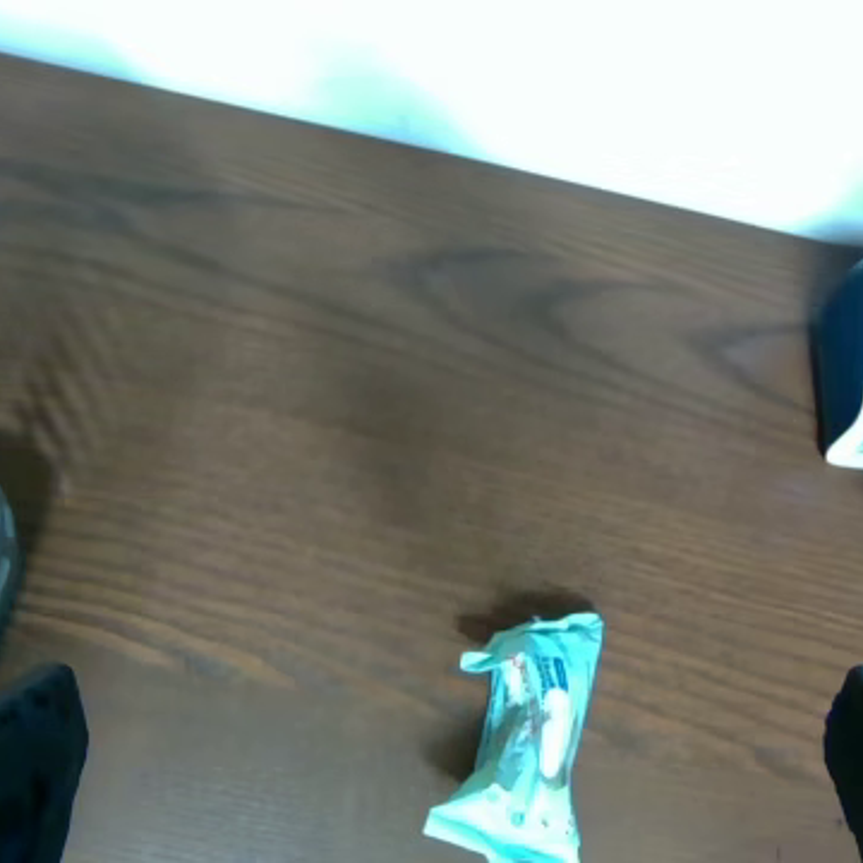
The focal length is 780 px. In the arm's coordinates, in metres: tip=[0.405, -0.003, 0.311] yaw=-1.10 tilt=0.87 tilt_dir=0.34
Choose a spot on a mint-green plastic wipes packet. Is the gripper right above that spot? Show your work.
Mint-green plastic wipes packet: at (509, 816)
Spot straight below the gripper: (350, 748)
Offset right in the image ≈ 0.071 m
Offset up in the image ≈ -0.028 m
Image right, in the arm's axes = (cos(yaw), sin(yaw)) = (cos(-1.10), sin(-1.10)) = (0.454, -0.891)
Image up, in the arm's axes = (-sin(yaw), cos(yaw)) = (0.891, 0.454)
Move = offset right × image right + offset up × image up = 0.071 × (0.454, -0.891) + (-0.028) × (0.891, 0.454) = (0.007, -0.076) m
New position = tip + move = (0.405, -0.003) + (0.007, -0.076) = (0.412, -0.079) m
Distance to move = √(0.007² + (-0.076)²) = 0.076 m
Lined up (within 0.02 m)? 0.076 ≥ 0.02, so no
